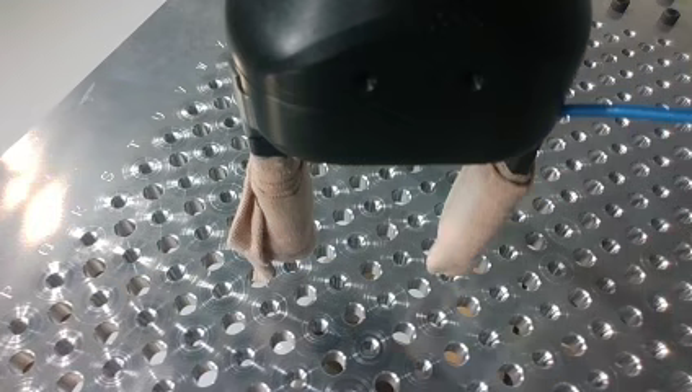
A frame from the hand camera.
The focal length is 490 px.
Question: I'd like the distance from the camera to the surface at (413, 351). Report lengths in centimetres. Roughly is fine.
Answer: about 18 centimetres

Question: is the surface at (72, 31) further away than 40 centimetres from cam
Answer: no

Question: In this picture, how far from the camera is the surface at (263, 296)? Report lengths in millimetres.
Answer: about 192 millimetres

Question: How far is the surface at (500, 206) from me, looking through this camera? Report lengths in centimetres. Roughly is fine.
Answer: about 13 centimetres

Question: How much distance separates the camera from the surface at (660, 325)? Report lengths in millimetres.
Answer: about 193 millimetres

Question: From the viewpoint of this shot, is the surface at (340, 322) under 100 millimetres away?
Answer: no

